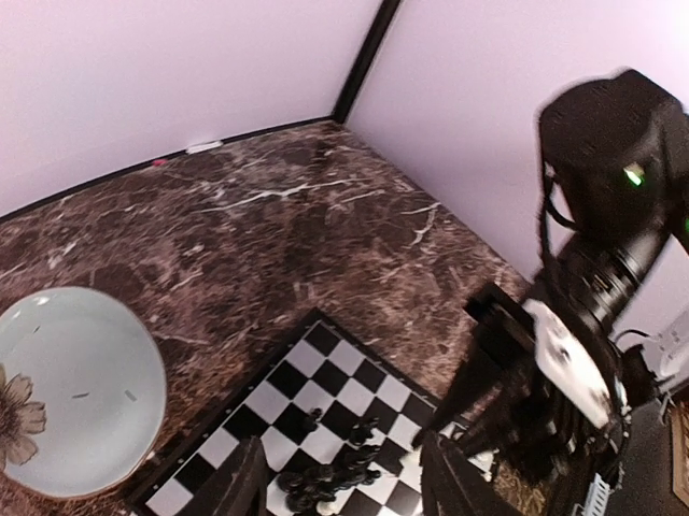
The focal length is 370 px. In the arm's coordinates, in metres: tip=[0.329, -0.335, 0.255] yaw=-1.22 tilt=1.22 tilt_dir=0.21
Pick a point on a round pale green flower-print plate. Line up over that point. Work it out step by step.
Round pale green flower-print plate: pixel (84, 389)
Where the gripper would land: (240, 511)
Error right in the image: about -0.153 m
Error up in the image: about 0.075 m
Image right, in the arm's axes = (cos(yaw), sin(yaw)) = (cos(-1.22), sin(-1.22)) = (0.344, -0.939)
Image up, in the arm's axes = (-sin(yaw), cos(yaw)) = (0.939, 0.344)
Move = error right * image right + error up * image up = -0.153 * (0.344, -0.939) + 0.075 * (0.939, 0.344) = (0.018, 0.169) m
New position = tip + move = (0.329, -0.335) + (0.018, 0.169) = (0.347, -0.166) m
Distance to move = sqrt(0.018^2 + 0.169^2) = 0.170 m
Lined up already (within 0.02 m)? 0.170 >= 0.02, so no
